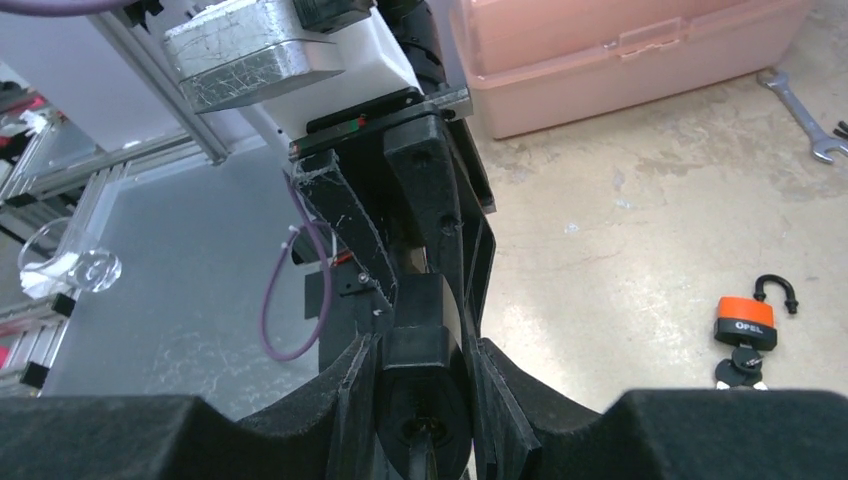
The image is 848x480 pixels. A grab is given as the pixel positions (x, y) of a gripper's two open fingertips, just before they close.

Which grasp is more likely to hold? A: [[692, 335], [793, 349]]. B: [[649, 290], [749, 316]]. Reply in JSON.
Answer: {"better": "A", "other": "finger_hits_object"}

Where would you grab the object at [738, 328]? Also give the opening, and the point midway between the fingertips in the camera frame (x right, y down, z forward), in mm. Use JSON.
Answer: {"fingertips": [[699, 335], [784, 353]], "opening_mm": 68, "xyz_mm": [285, 91, 397]}

